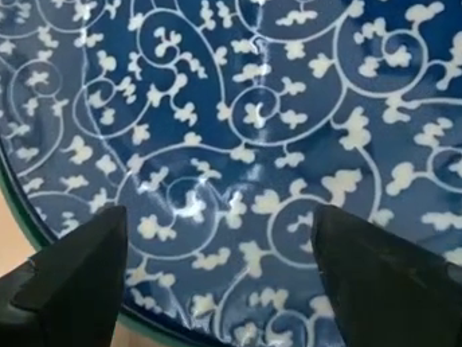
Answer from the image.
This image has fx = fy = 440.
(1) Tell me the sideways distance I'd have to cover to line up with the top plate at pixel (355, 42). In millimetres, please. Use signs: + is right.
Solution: 45
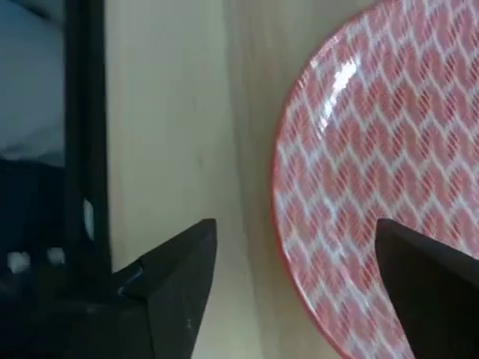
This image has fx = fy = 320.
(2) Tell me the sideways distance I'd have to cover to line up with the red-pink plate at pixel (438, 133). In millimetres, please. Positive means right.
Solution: 78
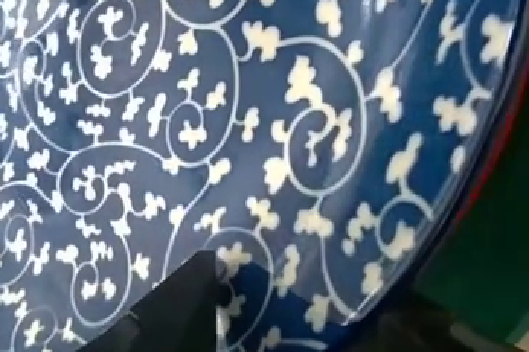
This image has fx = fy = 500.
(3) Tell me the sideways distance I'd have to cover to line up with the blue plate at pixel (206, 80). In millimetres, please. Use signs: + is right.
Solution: -16
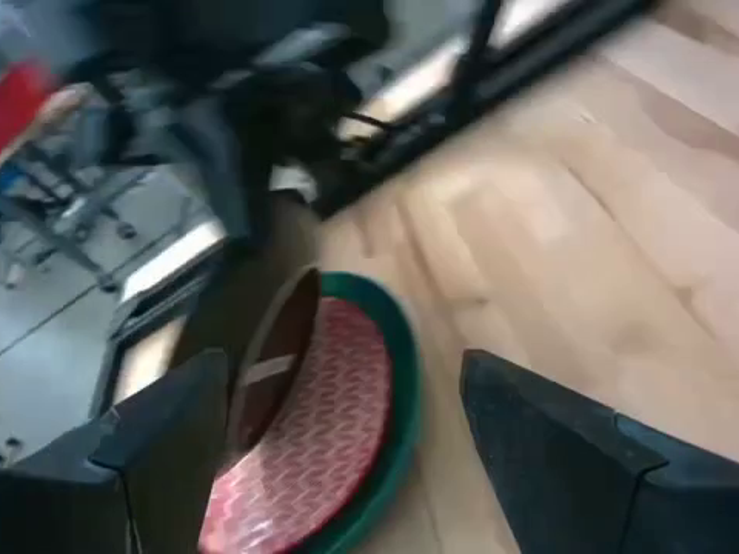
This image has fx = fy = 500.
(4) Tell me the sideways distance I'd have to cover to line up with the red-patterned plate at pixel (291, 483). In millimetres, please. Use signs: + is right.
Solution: -17
